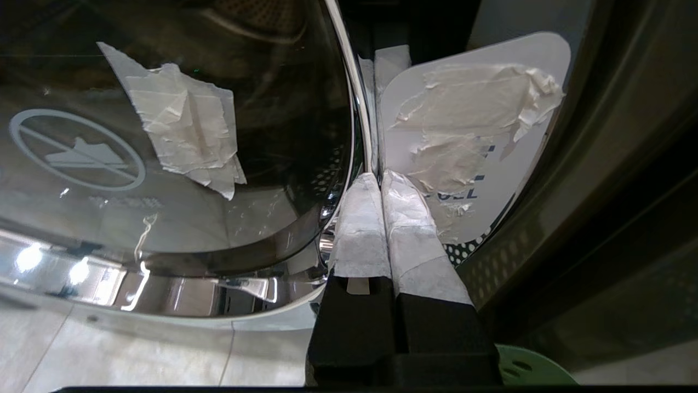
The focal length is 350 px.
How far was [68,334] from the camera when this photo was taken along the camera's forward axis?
0.676m

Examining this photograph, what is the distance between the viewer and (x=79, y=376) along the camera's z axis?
2.078ft

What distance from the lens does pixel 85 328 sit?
0.684 m

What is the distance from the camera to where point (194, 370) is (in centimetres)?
63.5

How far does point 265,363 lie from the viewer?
63.9 cm

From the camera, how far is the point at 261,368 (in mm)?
634

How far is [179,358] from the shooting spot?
64.7cm

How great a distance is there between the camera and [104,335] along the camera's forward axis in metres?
0.675

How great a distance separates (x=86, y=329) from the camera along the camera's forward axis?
2.240 ft
